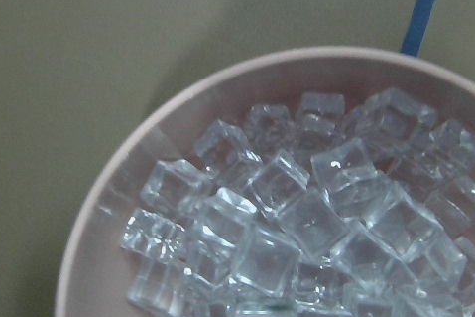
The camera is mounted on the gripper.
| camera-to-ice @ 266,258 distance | 20 centimetres |
